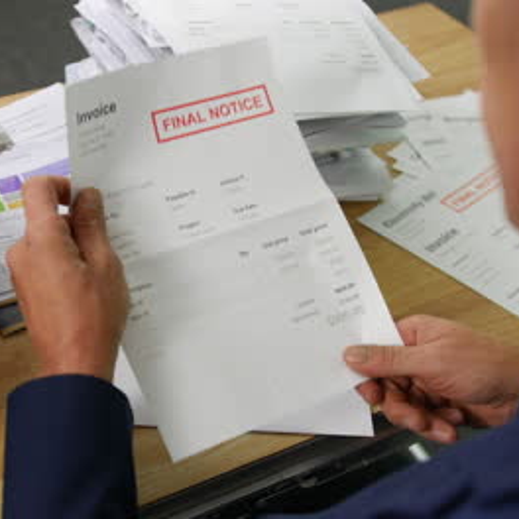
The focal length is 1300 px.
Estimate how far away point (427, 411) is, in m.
0.973
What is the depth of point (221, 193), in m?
0.950
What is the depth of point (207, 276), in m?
0.929
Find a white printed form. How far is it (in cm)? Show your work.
Pixel: (225, 246)
Endpoints: (162, 61), (284, 415)
Size in pixels = sqrt((284 - 162)^2 + (415 - 61)^2) = 374 px
True size: about 27.0 cm
Depth = focal length * true size / size in pixels = 1300 * 27.0 / 374 = 93.9 cm
